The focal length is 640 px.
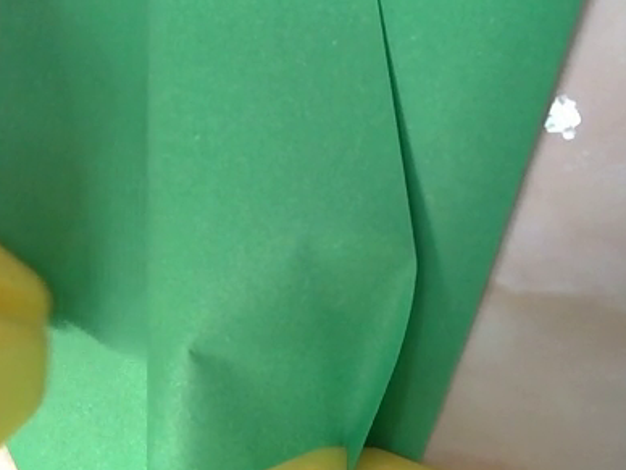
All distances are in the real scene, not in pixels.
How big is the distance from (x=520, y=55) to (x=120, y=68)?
5.8cm

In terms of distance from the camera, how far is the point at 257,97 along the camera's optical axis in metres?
0.084

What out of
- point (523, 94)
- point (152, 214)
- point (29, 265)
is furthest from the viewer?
point (29, 265)

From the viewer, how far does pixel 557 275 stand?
0.238 ft

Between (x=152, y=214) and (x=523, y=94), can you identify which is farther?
(x=152, y=214)

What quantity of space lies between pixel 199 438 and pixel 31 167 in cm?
5.4

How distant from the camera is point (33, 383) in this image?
10.3 cm

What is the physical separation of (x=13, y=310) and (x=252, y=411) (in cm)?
4.4

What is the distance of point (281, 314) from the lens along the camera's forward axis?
0.286 ft

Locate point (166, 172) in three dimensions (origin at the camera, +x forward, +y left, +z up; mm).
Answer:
(93, 21, 9)

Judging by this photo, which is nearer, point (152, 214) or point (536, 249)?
point (536, 249)

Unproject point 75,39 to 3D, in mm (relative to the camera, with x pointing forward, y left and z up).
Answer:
(99, 36, 30)

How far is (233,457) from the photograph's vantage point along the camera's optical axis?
0.095m

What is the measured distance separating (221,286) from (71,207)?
0.111ft

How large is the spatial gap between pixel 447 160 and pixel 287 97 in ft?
0.073

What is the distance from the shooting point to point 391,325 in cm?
8.0

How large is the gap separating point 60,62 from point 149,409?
0.057 meters

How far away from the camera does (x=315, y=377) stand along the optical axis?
3.43 inches

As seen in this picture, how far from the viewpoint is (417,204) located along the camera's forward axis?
3.02 inches

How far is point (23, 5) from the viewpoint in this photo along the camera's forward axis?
0.343 feet

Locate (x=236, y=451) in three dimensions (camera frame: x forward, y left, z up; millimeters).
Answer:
(94, 11, -32)

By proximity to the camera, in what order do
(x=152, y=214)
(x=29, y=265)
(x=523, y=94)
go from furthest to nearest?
(x=29, y=265)
(x=152, y=214)
(x=523, y=94)

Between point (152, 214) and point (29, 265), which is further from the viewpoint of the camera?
point (29, 265)
